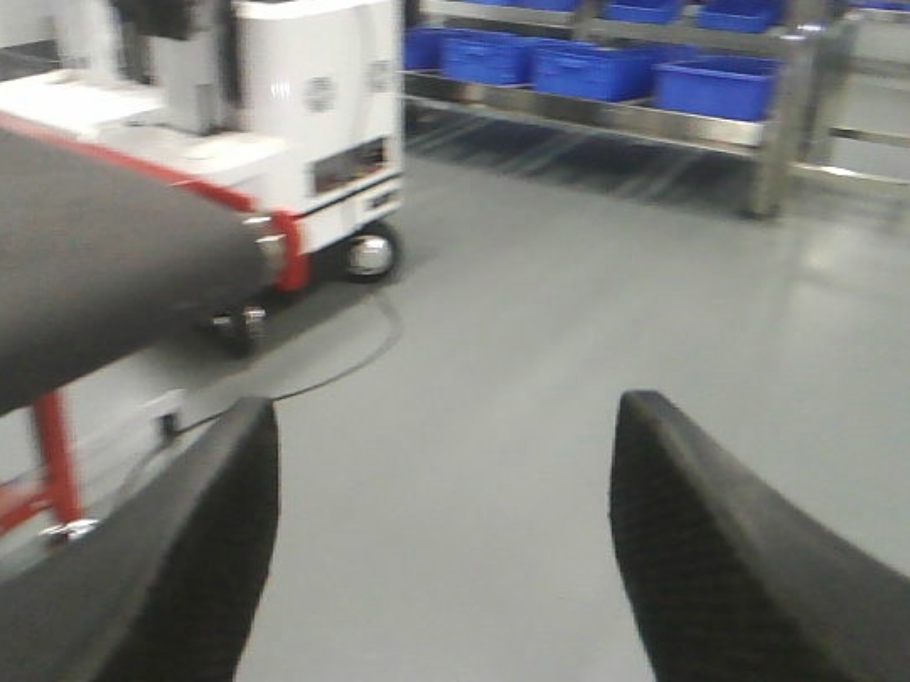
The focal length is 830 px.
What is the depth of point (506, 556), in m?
1.44
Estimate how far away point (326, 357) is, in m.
2.03
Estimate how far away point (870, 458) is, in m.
1.69
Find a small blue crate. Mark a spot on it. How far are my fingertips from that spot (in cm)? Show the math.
Where the fingertips would meet: pixel (451, 448), depth ~ 12.0 cm
Small blue crate: pixel (715, 85), depth ~ 274.7 cm
Forward = object depth - fingertip depth = 274.7 - 12.0 = 262.7 cm
Right of the fingertips ~ 87.2 cm
Down from the fingertips ~ -54.2 cm
Total distance = sqrt(forward**2 + right**2 + down**2) = sqrt(262.7**2 + 87.2**2 + (-54.2)**2) = 282.1 cm
